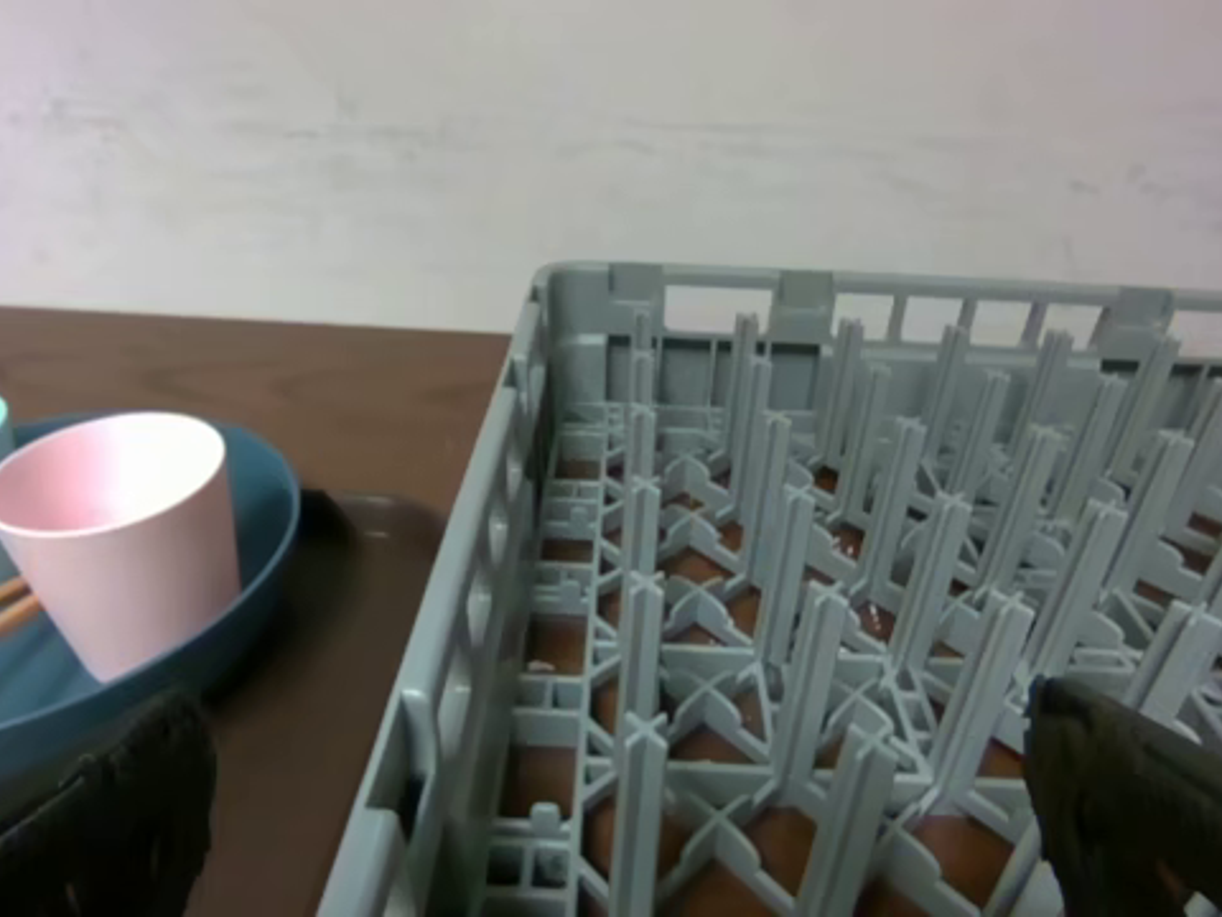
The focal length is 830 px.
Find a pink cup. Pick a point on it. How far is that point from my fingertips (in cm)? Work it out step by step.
Where the fingertips would meet: pixel (599, 758), depth ≈ 9.5 cm
Pink cup: pixel (113, 594), depth ≈ 26.9 cm
Forward = object depth - fingertip depth = 26.9 - 9.5 = 17.4 cm
Right of the fingertips ≈ -16.0 cm
Down from the fingertips ≈ 1.1 cm
Distance = √(forward² + right² + down²) = √(17.4² + (-16.0)² + 1.1²) = 23.7 cm
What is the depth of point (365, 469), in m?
0.453
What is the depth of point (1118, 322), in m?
0.426
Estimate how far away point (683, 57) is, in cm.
50.8
